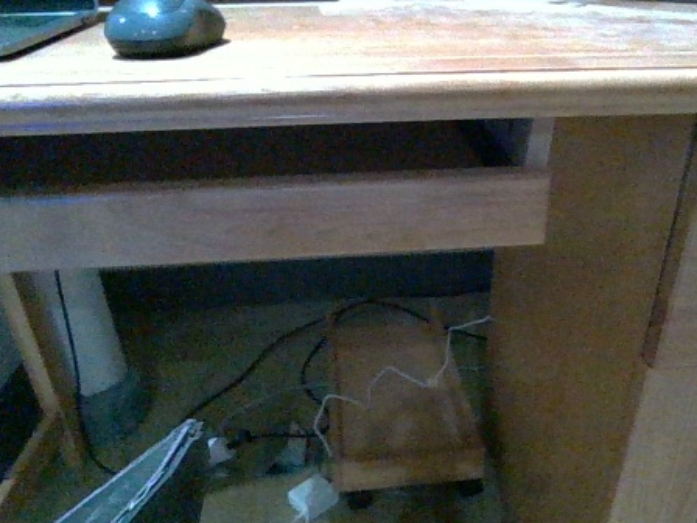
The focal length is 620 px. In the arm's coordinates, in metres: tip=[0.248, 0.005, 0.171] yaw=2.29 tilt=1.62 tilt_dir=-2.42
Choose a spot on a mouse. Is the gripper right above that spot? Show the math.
Mouse: at (157, 22)
Spot straight below the gripper: (453, 445)
Error right in the picture ≈ -0.161 m
Error up in the picture ≈ 0.337 m
Picture right, in the arm's axes = (cos(yaw), sin(yaw)) = (cos(2.29), sin(2.29)) = (-0.659, 0.752)
Picture up, in the arm's axes = (-sin(yaw), cos(yaw)) = (-0.752, -0.659)
Move = error right * picture right + error up * picture up = -0.161 * (-0.659, 0.752) + 0.337 * (-0.752, -0.659) = (-0.147, -0.343) m
New position = tip + move = (0.248, 0.005) + (-0.147, -0.343) = (0.101, -0.338) m
Length of the move = sqrt((-0.147)^2 + (-0.343)^2) = 0.373 m
Lined up (within 0.02 m)? 0.373 >= 0.02, so no
